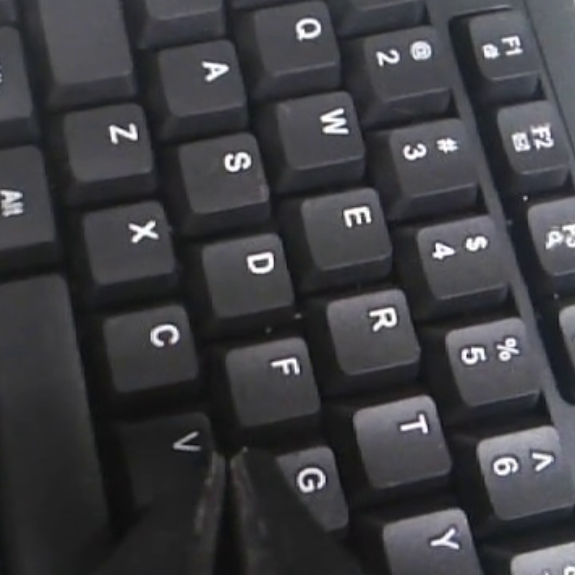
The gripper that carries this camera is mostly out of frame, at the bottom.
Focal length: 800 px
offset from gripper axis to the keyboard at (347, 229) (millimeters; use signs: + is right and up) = (+22, +40)
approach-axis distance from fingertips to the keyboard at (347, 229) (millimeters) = 38
